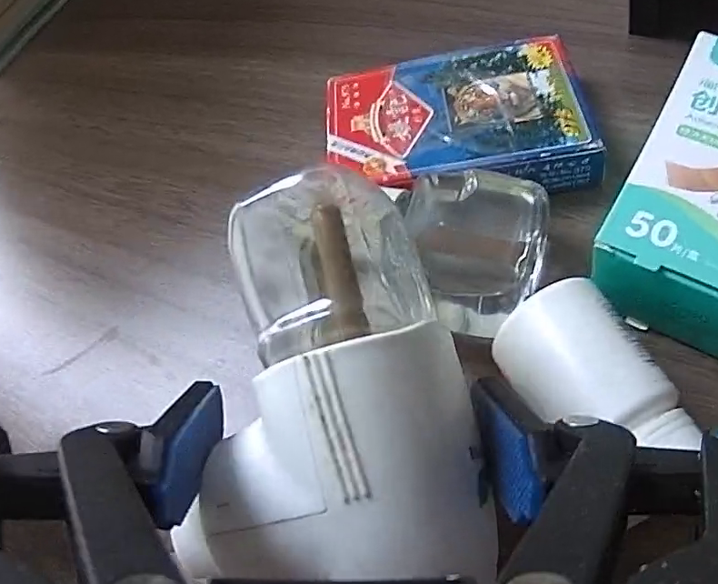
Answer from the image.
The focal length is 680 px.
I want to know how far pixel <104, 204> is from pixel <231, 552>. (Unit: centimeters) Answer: 18.8 centimeters
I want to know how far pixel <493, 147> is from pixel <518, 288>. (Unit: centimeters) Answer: 5.7 centimeters
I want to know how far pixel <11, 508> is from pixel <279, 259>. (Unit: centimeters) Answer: 6.2 centimeters
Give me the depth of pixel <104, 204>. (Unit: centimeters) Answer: 26.1 centimeters
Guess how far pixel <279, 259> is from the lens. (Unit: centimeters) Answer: 12.0 centimeters
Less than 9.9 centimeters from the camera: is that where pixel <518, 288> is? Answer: No
